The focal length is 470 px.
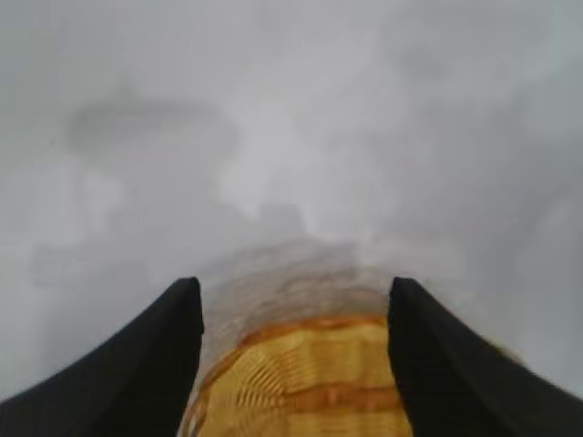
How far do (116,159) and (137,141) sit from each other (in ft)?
0.045

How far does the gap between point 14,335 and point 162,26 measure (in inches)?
6.81

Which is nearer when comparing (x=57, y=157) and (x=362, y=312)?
(x=57, y=157)

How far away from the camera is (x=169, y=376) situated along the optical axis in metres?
0.096

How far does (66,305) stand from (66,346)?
22mm

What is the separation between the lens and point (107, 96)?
233 millimetres

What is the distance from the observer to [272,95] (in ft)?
0.818

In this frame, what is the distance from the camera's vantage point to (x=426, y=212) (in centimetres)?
27.7

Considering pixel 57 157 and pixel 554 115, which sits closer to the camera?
pixel 57 157

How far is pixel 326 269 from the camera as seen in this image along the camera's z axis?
271 mm

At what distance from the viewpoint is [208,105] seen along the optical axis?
243 millimetres

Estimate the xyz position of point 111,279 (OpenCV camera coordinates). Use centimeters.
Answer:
(-9.7, 3.8, 24.7)

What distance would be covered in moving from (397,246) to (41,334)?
19.8 cm

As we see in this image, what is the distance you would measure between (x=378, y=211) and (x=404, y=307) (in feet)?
0.537

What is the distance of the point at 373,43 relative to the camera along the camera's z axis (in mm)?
256

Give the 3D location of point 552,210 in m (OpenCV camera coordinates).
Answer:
(0.156, 0.003, 0.289)

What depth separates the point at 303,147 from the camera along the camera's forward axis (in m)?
0.257

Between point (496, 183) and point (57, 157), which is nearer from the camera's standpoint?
point (57, 157)

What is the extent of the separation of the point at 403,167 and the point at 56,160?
0.599 ft

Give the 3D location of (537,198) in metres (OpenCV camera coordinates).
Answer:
(0.145, -0.005, 0.286)

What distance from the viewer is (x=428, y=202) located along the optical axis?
0.276m
